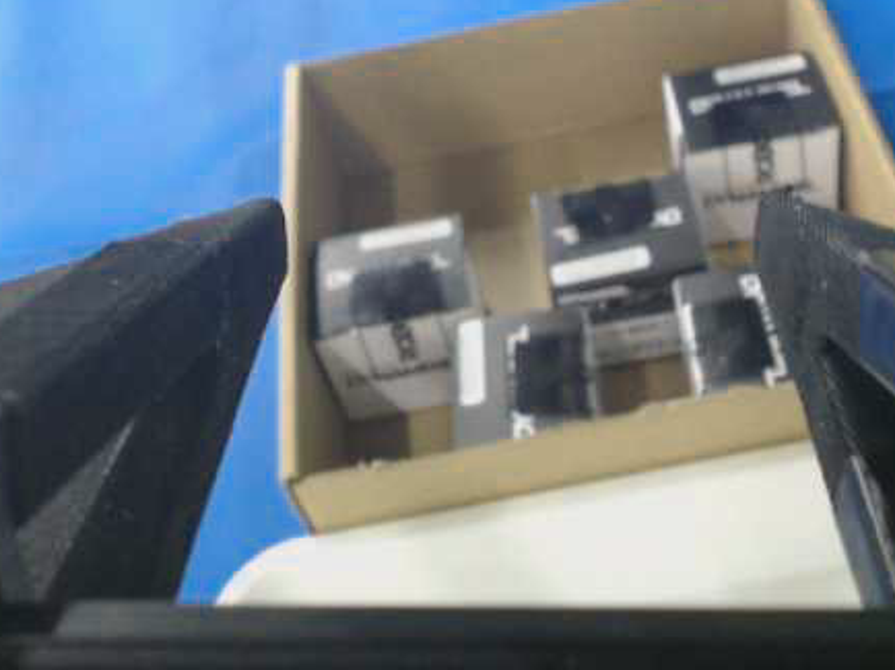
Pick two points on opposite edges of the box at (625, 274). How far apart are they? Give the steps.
Physical size ≈ 6.5 cm
Edge pixels: (612, 186), (639, 359)
Size in pixels = √((639 - 612)² + (359 - 186)²) = 175 px
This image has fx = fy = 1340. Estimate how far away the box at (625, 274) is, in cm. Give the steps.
Distance from the camera = focal length × physical size / size in pixels = 1340 × 6.5 / 175 = 49.8 cm
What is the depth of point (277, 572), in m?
0.421
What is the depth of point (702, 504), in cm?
42.6
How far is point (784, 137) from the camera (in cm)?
50.2
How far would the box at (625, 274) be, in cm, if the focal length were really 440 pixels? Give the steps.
Distance from the camera = focal length × physical size / size in pixels = 440 × 6.5 / 175 = 16.3 cm
